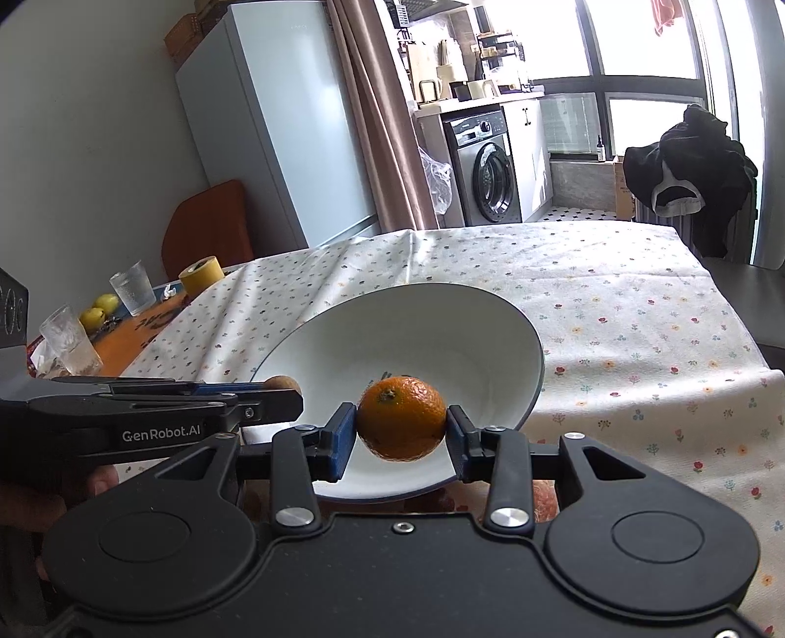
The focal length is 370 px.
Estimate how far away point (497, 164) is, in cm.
182.7
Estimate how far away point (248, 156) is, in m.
1.015
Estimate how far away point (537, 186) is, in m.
2.328
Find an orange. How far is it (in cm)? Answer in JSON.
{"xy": [402, 417], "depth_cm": 12.8}
